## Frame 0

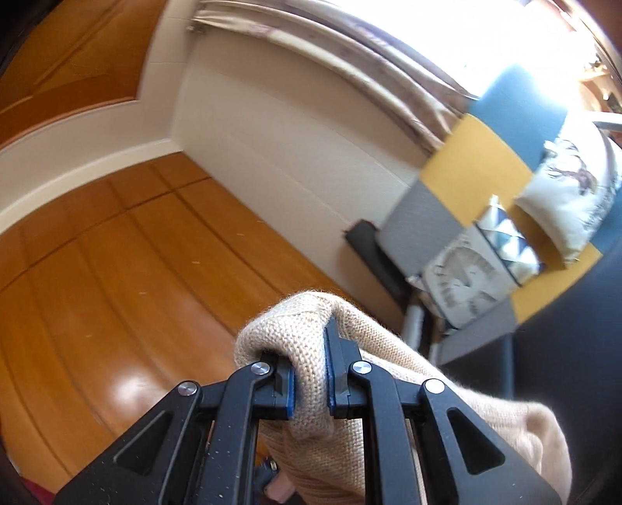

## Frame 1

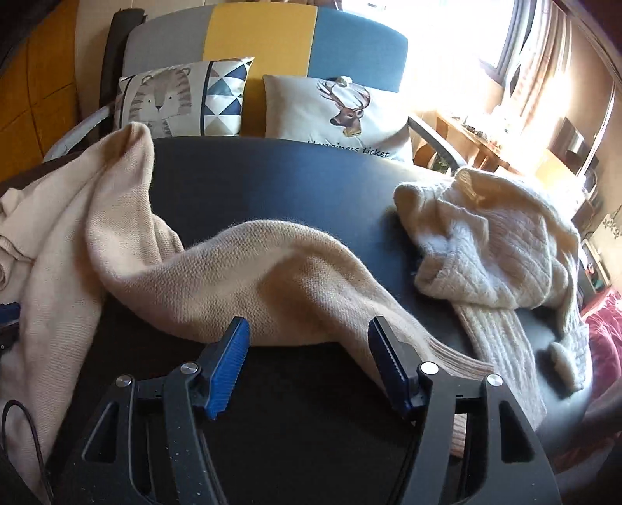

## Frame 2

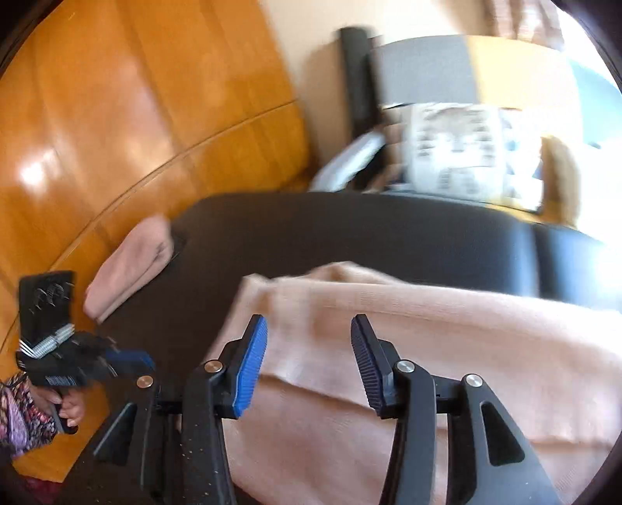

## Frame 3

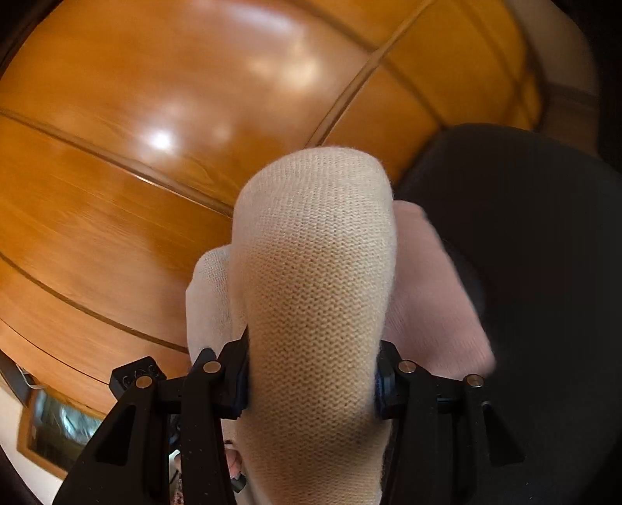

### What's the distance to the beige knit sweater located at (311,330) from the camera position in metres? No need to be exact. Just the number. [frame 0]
0.1

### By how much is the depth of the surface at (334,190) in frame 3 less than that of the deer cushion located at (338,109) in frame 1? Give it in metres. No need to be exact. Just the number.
0.5

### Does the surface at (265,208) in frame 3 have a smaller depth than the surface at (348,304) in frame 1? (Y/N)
Y

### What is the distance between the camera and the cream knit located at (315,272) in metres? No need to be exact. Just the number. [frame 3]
0.1

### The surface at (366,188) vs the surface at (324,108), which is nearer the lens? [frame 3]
surface at (366,188)

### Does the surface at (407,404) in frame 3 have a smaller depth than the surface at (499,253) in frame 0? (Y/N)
Y

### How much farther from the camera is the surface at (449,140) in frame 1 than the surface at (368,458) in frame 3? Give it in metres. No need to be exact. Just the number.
1.0

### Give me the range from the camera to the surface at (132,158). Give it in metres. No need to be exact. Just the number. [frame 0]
1.4

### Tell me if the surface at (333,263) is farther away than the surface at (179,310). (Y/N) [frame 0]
Y

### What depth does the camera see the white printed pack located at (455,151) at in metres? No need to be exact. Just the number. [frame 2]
0.5

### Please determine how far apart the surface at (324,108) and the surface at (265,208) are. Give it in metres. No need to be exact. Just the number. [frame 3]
0.4

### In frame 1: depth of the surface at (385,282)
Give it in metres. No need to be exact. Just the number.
0.2

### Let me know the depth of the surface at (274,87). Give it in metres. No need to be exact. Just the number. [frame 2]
1.0

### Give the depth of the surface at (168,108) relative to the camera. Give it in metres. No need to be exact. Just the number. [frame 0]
1.5

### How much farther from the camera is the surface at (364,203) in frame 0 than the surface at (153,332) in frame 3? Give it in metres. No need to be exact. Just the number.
0.8

